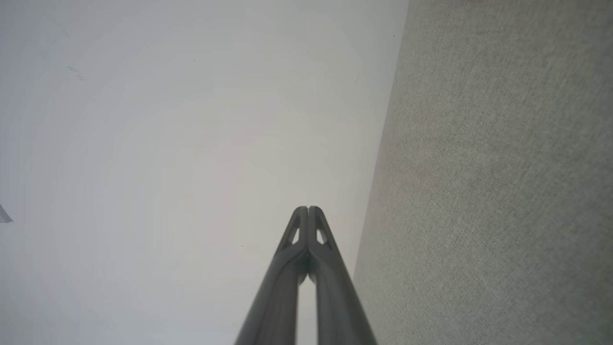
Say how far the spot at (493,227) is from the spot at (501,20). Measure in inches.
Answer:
5.2in
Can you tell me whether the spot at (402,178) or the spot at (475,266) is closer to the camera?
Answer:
the spot at (475,266)
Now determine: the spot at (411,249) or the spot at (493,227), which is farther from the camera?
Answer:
the spot at (411,249)
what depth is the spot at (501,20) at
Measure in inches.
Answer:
5.6in
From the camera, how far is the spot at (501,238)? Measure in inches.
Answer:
5.7in
